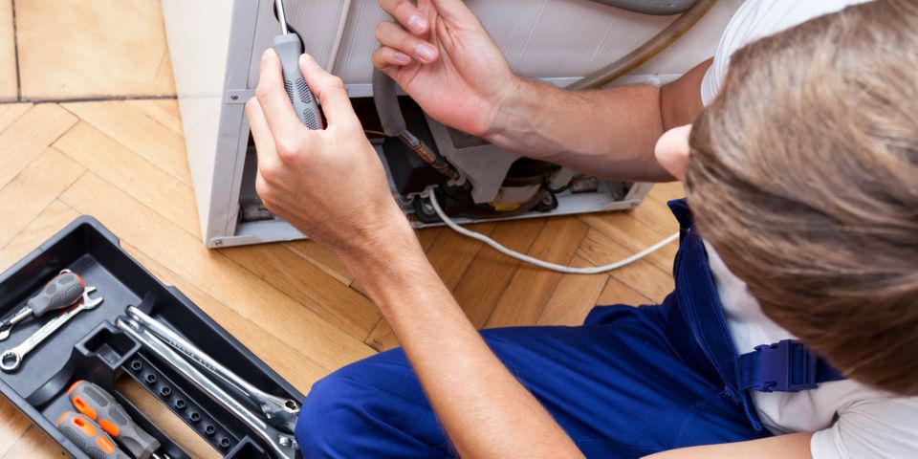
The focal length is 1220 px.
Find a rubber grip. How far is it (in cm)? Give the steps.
Pixel: (296, 80)
Edge pixels: (282, 35), (312, 128)
Span in pixels = sqrt((312 - 282)^2 + (128 - 35)^2) = 98 px
Physical span: about 8.5 cm
Depth = focal length * physical span / span in pixels = 1220 * 8.5 / 98 = 105.8 cm
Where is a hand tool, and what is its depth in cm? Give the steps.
Pixel: (257, 398)
Edge pixels: (127, 308), (295, 423)
Span in pixels = sqrt((295 - 127)^2 + (423 - 308)^2) = 204 px
Physical span: about 22.2 cm
Depth = focal length * physical span / span in pixels = 1220 * 22.2 / 204 = 132.8 cm
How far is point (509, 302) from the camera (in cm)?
161.2
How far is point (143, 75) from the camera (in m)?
1.62
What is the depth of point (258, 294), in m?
1.51
